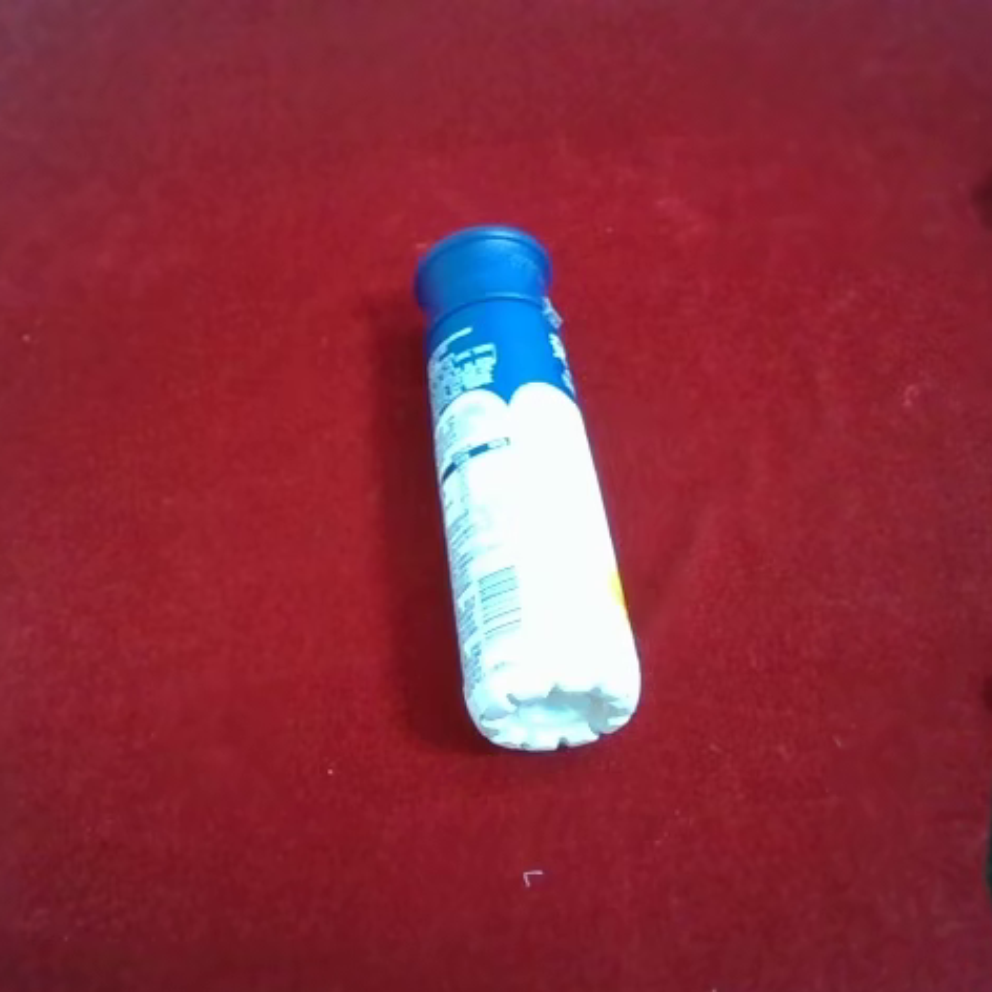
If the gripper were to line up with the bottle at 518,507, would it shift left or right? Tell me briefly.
Easy: right.
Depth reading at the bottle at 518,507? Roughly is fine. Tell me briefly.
Maybe 37 centimetres.
